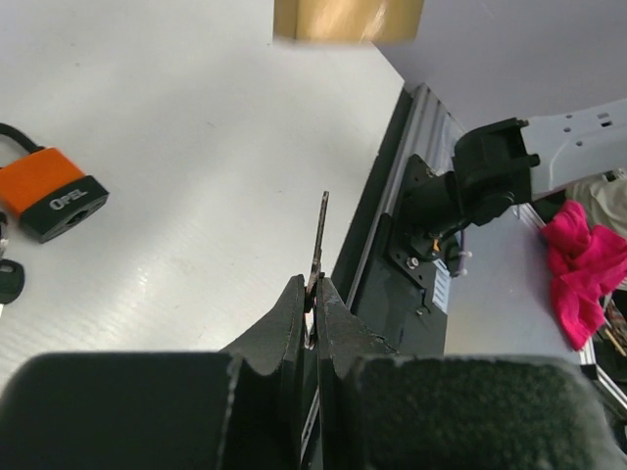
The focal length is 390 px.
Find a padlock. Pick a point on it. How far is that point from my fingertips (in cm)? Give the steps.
Where the fingertips would meet: at (311, 285), depth: about 14.9 cm
Padlock: at (46, 191), depth: about 21.1 cm
Ahead = object depth - fingertip depth = 21.1 - 14.9 = 6.2 cm
Right of the fingertips: about -14.8 cm
Down from the fingertips: about -4.5 cm
Distance = sqrt(ahead^2 + right^2 + down^2) = sqrt(6.2^2 + (-14.8)^2 + (-4.5)^2) = 16.7 cm
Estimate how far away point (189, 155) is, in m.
0.306
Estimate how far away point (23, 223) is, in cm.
20.4
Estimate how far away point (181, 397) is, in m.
0.032
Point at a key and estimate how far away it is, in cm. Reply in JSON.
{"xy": [12, 271], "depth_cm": 20.0}
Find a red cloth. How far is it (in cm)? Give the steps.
Pixel: (586, 258)
Edge pixels: (580, 205), (596, 329)
Size in pixels = sqrt((596 - 580)^2 + (329 - 205)^2) = 125 px
Real size: about 25.3 cm
Distance = focal length * real size / size in pixels = 390 * 25.3 / 125 = 78.9 cm
